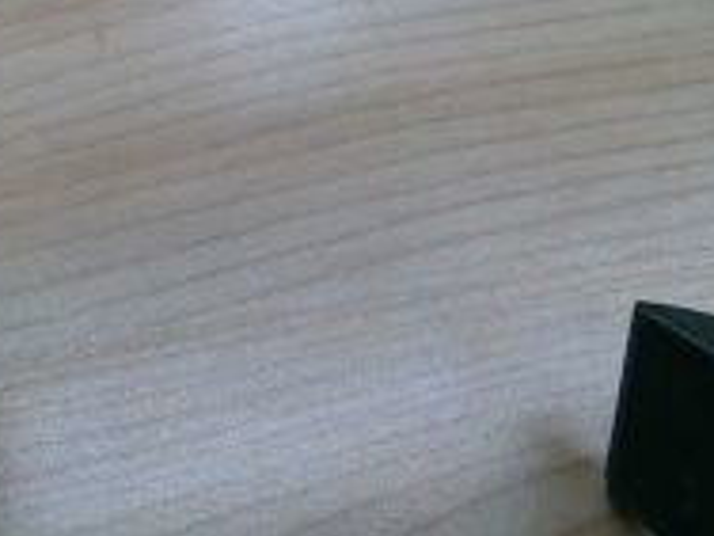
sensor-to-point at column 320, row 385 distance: 10.7 cm
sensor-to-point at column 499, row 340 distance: 11.5 cm
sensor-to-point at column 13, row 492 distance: 9.3 cm
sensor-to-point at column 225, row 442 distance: 10.1 cm
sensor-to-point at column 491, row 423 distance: 10.9 cm
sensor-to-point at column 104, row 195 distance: 11.6 cm
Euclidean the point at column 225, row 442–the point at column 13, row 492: 2.7 cm
